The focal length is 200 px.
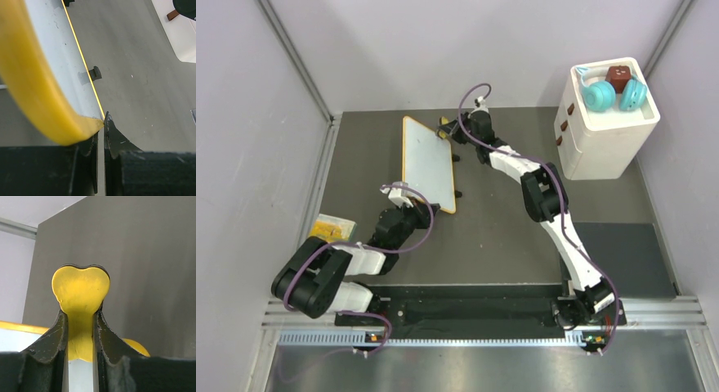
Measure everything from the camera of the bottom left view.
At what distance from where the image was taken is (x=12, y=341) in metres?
0.171

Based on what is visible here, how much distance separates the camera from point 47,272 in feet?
1.386

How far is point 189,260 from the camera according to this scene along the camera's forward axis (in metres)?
0.163

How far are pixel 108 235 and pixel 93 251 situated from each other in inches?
1.40

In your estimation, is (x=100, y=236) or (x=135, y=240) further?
(x=100, y=236)

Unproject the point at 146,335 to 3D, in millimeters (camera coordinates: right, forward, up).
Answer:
(45, 189, -39)

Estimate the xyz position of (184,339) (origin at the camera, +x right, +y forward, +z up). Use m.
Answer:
(0.068, 0.158, -0.035)

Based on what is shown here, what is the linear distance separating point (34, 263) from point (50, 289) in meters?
0.145

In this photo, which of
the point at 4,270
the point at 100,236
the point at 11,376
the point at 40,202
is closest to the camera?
the point at 11,376

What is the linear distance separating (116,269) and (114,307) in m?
0.045

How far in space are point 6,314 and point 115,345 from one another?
0.563 m

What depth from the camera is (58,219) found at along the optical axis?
410mm

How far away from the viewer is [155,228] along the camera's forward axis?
19.6 centimetres

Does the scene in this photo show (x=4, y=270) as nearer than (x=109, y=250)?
No

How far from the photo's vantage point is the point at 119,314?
22.4 centimetres

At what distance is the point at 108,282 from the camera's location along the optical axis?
12.7 centimetres

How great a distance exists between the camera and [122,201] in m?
0.243

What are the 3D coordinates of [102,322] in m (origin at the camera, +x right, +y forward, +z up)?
(0.003, 0.128, -0.018)

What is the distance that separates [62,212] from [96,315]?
32.9 centimetres

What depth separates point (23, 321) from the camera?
51.9 cm

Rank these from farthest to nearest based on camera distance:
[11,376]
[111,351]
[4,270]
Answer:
[4,270]
[111,351]
[11,376]

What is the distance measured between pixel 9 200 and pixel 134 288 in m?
0.357

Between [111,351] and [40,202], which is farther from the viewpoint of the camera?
[40,202]
